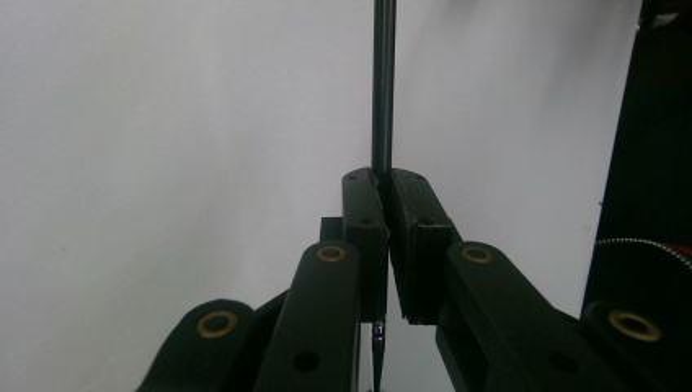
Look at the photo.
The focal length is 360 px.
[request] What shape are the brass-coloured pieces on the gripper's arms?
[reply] Round rings
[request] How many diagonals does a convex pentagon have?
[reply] A convex pentagon has five diagonals.
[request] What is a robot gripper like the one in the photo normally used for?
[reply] It is used to grasp, hold and move objects.
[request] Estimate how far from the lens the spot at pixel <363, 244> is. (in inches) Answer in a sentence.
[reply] In camera coordinates, the spot at pixel <363, 244> has a depth of 3.2 in.
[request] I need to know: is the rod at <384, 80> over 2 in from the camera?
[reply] Yes.
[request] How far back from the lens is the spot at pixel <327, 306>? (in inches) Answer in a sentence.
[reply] The camera depth at the spot at pixel <327, 306> is 2.4 in.
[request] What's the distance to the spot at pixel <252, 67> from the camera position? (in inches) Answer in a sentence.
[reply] The camera sees the spot at pixel <252, 67> at a depth of 7.5 in.
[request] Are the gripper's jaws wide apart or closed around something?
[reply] Closed around something
